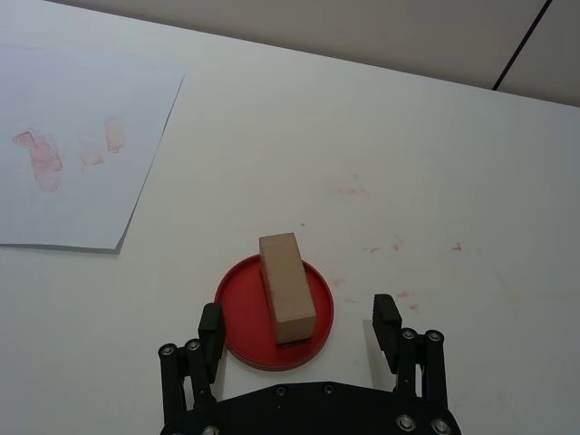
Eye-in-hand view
Where in the image do you see the red dish, and how far from the camera (in millimetres)? (Use 'skip' if it's out of view.)
x=237, y=313, 192mm
Find the bench and give the pixel. (Use 'skip' if it's out of view.)
x=435, y=163
What's the depth of the point at x=194, y=187 in this frame? (Unit: millimetres) No need to be exact.
246mm
What's the depth of the point at x=397, y=49 in this frame? (Unit: millimetres) No need to be exact.
359mm
